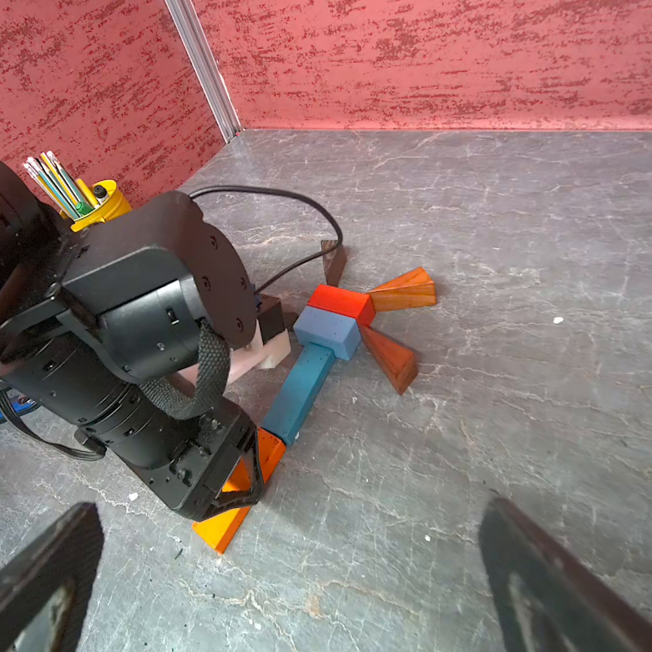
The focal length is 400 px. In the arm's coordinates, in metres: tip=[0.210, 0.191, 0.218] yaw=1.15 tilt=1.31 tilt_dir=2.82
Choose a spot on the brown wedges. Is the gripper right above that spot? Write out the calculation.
Brown wedges: pixel (389, 359)
Going straight down, the gripper lands: below the picture
Error right in the picture ~ 0.029 m
Error up in the picture ~ 0.180 m
Picture right, in the arm's axes = (cos(yaw), sin(yaw)) = (cos(1.15), sin(1.15)) = (0.408, 0.913)
Picture up, in the arm's axes = (-sin(yaw), cos(yaw)) = (-0.913, 0.408)
Move = error right * picture right + error up * picture up = 0.029 * (0.408, 0.913) + 0.180 * (-0.913, 0.408) = (-0.153, 0.100) m
New position = tip + move = (0.210, 0.191) + (-0.153, 0.100) = (0.057, 0.291) m
Length of the move = sqrt((-0.153)**2 + 0.100**2) = 0.183 m
Lined up (within 0.02 m)? 0.183 >= 0.02, so no
